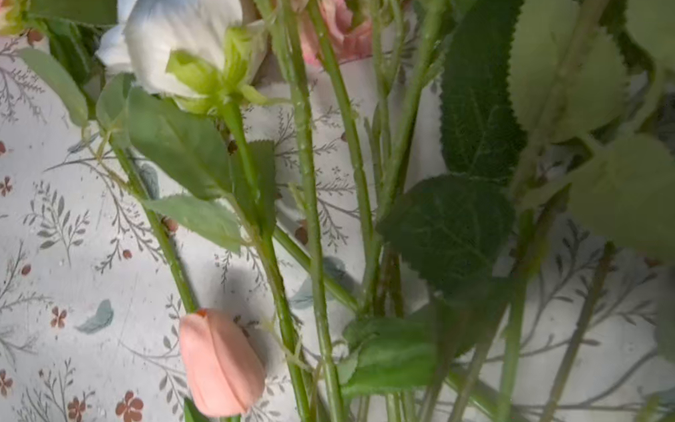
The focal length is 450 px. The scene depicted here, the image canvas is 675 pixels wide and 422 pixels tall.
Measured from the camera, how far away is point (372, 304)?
0.174 metres

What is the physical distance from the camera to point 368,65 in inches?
8.63

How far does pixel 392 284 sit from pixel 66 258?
191 mm

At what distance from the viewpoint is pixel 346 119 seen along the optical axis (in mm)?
186

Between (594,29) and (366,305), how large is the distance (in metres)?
0.107

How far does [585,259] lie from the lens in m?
0.191

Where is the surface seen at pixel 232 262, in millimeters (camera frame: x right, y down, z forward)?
(-55, 24, 222)

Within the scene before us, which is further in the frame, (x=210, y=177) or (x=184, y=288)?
(x=184, y=288)

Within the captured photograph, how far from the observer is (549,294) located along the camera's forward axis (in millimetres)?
191

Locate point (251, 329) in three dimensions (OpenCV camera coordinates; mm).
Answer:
(-44, 54, 215)

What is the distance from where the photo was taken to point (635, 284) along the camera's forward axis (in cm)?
18.6

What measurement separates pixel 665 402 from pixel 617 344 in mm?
22

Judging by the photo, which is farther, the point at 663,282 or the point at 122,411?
the point at 122,411

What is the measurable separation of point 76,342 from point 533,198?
0.775ft

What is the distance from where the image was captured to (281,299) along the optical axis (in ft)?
0.622

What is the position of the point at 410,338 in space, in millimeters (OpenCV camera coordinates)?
(23, 40, 155)

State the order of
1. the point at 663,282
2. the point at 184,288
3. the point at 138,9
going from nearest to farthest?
the point at 138,9
the point at 663,282
the point at 184,288

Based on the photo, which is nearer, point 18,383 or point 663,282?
point 663,282

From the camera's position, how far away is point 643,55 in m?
0.134

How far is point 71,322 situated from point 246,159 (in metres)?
0.146

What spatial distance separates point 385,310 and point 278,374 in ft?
0.217

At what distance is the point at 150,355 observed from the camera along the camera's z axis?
22.4 cm

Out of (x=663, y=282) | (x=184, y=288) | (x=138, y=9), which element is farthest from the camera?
(x=184, y=288)
